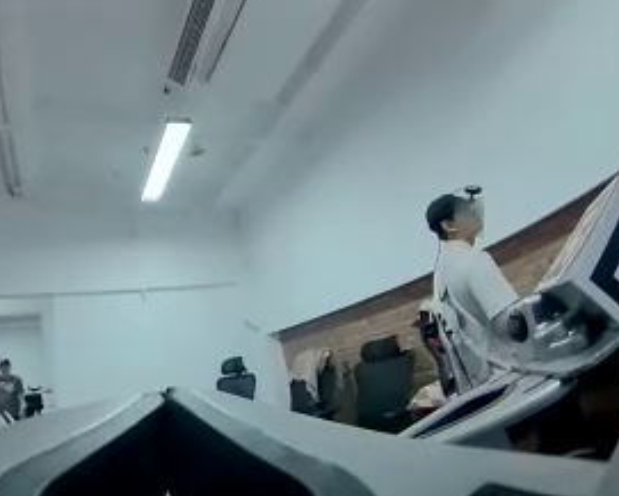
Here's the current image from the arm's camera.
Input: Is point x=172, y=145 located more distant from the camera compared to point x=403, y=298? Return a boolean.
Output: False
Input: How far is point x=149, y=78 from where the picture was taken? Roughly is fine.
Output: About 2.3 m
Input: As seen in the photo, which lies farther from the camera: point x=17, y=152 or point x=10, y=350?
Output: Point x=10, y=350
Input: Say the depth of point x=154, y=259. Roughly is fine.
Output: About 3.6 m
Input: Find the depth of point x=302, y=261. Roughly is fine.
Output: About 3.5 m
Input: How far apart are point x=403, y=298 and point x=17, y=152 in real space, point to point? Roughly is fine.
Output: About 3.6 m
